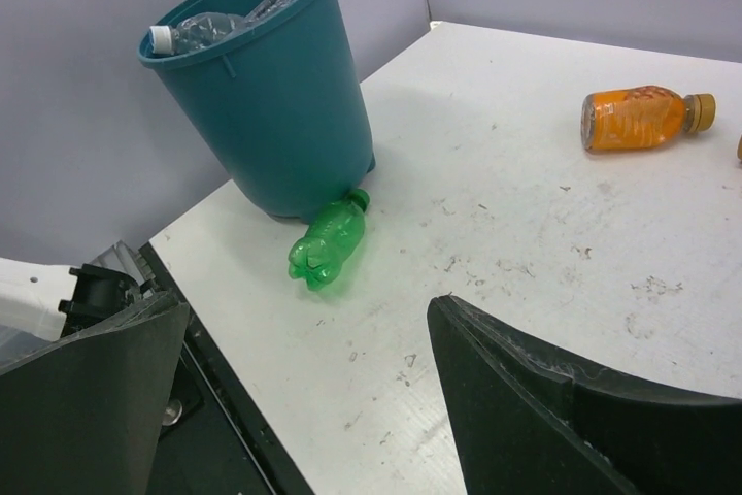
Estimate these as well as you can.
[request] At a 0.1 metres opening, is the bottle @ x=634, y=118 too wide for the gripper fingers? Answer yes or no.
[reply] No
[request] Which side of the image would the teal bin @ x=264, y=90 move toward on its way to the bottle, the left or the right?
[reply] Right
